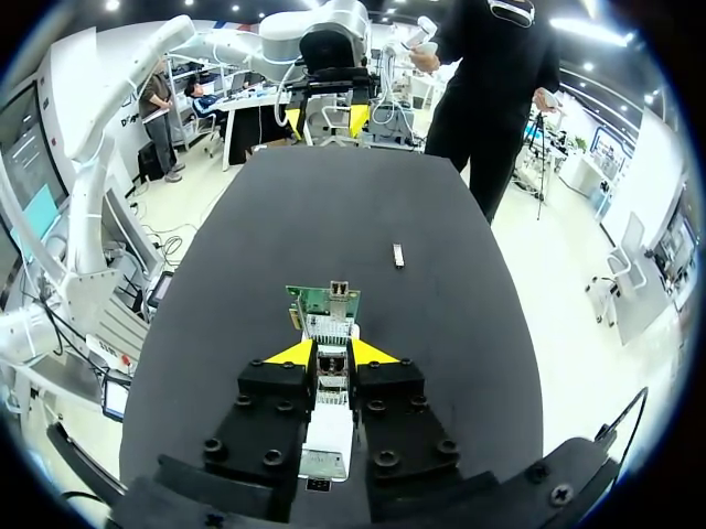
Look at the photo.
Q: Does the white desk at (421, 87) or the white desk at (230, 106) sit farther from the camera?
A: The white desk at (421, 87)
